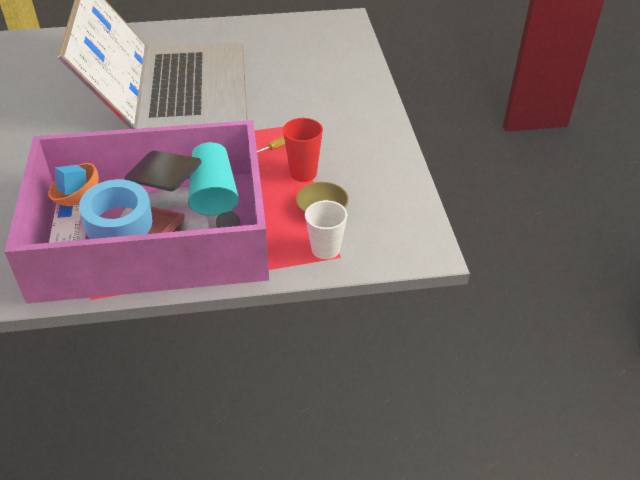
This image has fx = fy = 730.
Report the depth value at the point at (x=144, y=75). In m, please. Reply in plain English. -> That's 1.68 m.
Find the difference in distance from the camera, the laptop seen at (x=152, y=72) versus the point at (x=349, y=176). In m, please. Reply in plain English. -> 0.25 m more distance.
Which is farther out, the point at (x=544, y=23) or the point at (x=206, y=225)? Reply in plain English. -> It's the point at (x=544, y=23).
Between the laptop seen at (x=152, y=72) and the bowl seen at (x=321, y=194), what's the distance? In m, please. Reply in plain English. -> They're about 0.58 m apart.
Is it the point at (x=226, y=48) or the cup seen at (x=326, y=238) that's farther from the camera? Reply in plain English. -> I'd go with the point at (x=226, y=48).
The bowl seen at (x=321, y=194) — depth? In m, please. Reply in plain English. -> Close to 1.39 m.
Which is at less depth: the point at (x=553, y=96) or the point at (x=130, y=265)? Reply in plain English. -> That's the point at (x=130, y=265).
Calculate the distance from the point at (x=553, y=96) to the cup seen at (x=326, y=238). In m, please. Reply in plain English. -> About 2.13 m.
